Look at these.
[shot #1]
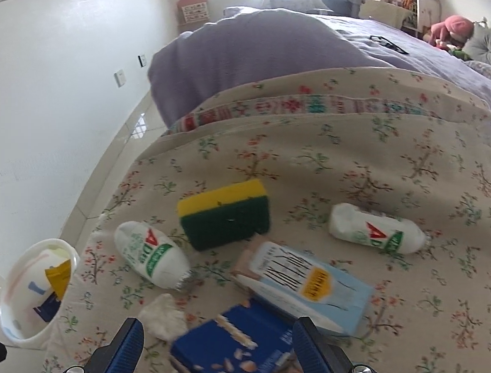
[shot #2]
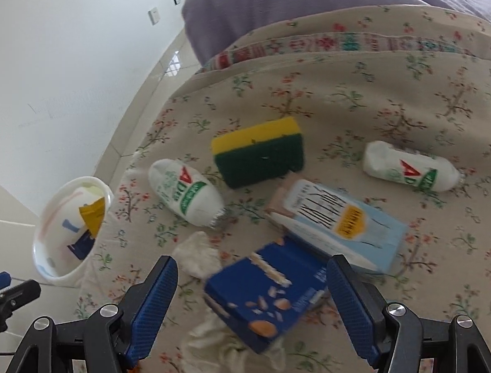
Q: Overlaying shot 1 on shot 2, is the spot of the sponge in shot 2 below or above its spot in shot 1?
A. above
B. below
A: A.
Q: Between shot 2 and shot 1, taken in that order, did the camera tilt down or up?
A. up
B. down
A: A.
